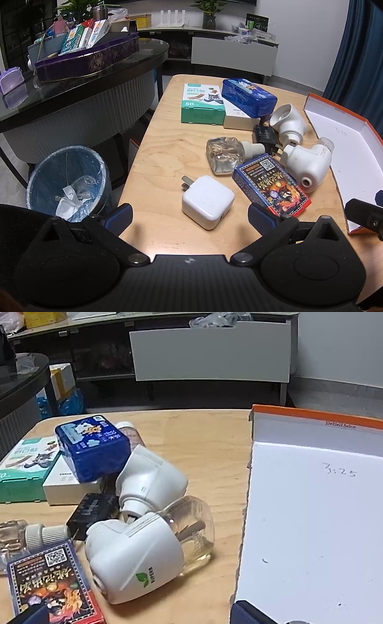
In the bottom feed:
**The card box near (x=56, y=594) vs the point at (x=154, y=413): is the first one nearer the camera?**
Yes

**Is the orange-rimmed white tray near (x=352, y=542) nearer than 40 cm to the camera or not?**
Yes

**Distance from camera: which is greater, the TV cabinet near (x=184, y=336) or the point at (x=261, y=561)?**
TV cabinet near (x=184, y=336)

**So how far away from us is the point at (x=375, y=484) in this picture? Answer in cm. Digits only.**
35.1

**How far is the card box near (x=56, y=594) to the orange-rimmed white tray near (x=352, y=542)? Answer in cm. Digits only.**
24.2

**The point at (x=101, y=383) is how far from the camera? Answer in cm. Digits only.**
169.9

